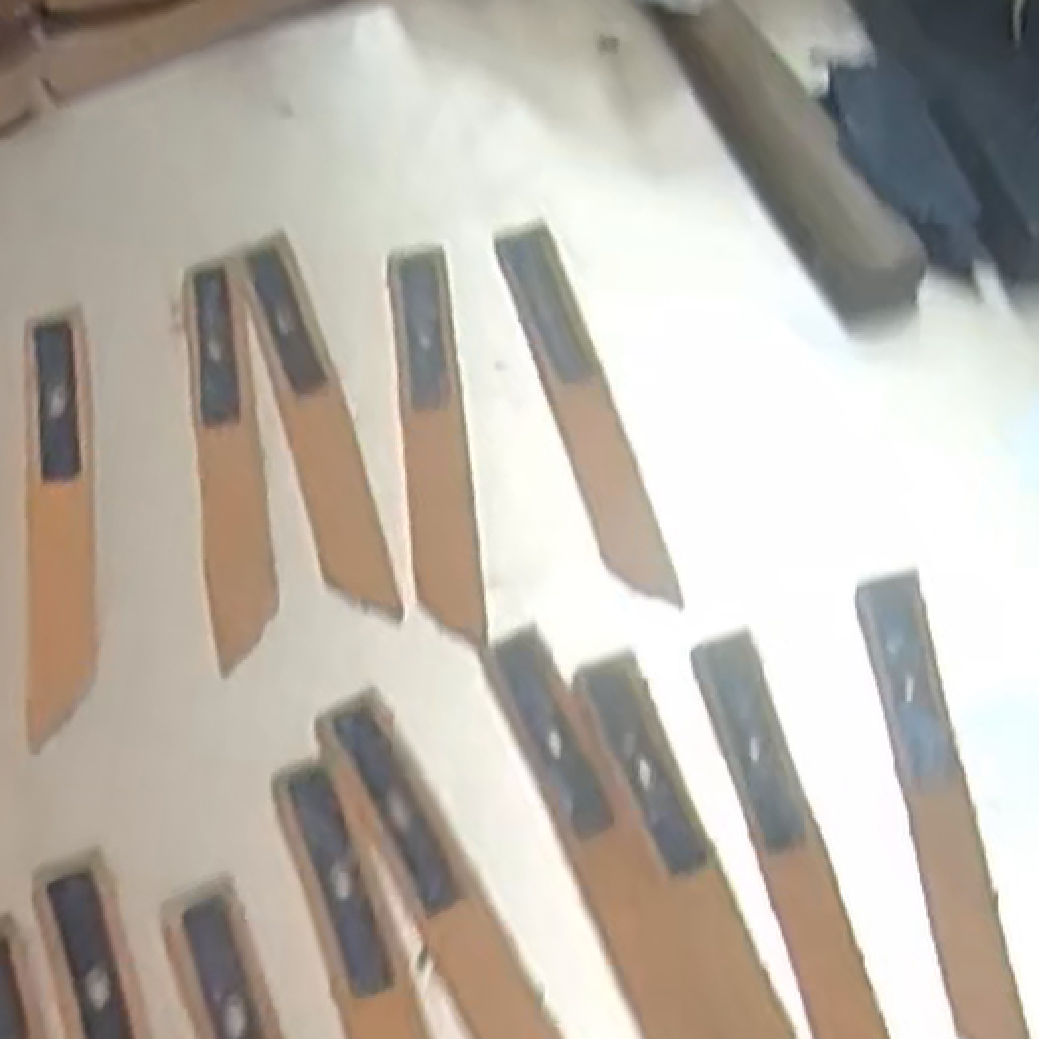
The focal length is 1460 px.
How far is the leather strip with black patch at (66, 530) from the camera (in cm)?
37.5
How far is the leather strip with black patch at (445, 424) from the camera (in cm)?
38.9
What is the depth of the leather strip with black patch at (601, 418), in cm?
39.6
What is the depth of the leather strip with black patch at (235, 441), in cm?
38.6
